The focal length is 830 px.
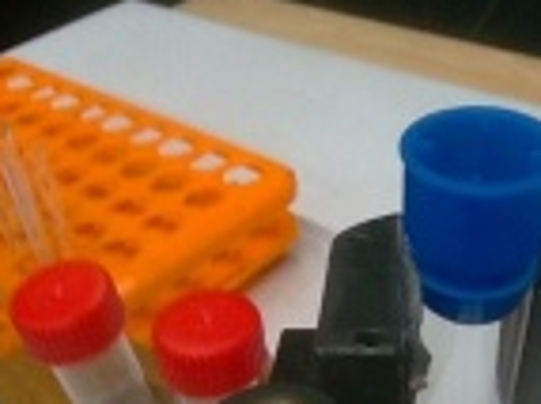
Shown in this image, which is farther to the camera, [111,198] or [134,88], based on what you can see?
[134,88]

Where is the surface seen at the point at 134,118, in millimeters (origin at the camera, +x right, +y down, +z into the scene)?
(-65, -41, 422)

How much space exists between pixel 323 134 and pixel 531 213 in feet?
1.370

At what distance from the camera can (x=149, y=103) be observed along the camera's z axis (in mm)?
545

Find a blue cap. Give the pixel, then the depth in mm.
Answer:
[482, 205], 66 mm

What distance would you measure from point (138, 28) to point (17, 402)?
1.608 feet

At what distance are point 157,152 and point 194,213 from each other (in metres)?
0.058

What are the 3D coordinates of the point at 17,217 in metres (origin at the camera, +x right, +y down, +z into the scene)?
(-0.091, 0.006, 0.317)

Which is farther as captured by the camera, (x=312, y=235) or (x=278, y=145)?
(x=278, y=145)

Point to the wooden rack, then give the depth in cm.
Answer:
(32, 402), 21.1 cm

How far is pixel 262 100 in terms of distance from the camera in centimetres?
53.1

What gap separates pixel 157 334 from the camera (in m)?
0.155

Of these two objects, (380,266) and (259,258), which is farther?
(259,258)

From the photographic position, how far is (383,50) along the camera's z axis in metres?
0.613

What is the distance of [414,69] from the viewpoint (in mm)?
578

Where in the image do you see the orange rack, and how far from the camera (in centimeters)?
(149, 179), 37.1 centimeters

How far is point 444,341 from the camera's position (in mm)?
77

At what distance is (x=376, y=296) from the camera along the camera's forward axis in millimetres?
79

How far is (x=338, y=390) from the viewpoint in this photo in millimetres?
73
